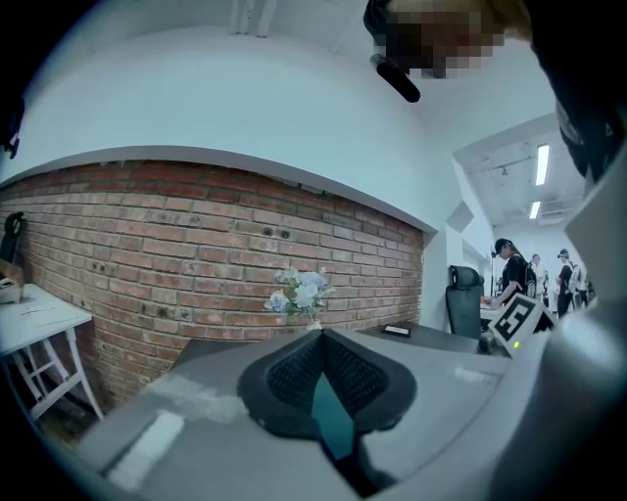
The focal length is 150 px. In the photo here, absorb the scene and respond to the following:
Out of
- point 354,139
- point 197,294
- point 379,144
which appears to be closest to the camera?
point 197,294

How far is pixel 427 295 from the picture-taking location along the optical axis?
926mm

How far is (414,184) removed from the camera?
79.9 cm

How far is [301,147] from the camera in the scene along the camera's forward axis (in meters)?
0.489

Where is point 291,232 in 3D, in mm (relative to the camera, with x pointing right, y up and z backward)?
(-103, 87, -598)

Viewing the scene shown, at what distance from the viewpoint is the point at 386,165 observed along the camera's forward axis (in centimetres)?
68.7

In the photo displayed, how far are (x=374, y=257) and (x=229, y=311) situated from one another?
28.79 inches

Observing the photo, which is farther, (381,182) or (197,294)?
(381,182)

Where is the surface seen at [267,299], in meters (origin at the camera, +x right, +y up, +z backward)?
(-0.187, -0.180, -0.538)

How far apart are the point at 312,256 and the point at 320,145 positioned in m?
0.472

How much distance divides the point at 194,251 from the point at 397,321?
1.126 metres

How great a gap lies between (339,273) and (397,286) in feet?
1.472

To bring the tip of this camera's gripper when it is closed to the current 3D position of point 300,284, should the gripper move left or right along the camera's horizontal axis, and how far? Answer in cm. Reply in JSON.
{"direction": "left", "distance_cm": 5.9}

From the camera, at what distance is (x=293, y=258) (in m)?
0.593

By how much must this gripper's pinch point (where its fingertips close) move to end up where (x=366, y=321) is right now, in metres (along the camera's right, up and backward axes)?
(0.261, -0.312, -0.617)

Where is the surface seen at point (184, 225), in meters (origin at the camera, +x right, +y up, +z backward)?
(-0.481, 0.102, -0.428)

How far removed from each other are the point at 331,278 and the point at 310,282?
0.240m

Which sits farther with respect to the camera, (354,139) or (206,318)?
(354,139)

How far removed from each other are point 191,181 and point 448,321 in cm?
159.3

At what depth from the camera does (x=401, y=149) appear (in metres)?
0.781

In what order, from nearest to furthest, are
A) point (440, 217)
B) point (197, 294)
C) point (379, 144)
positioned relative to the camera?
point (197, 294) < point (379, 144) < point (440, 217)

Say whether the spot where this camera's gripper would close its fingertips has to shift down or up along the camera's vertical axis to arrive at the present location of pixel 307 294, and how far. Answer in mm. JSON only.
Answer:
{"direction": "down", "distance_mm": 63}

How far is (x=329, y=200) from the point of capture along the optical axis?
684 mm

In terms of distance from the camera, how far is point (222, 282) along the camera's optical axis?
0.475 meters

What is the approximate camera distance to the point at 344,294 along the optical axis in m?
0.680

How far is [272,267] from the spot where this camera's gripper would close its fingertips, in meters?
0.480

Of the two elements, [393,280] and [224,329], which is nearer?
[224,329]
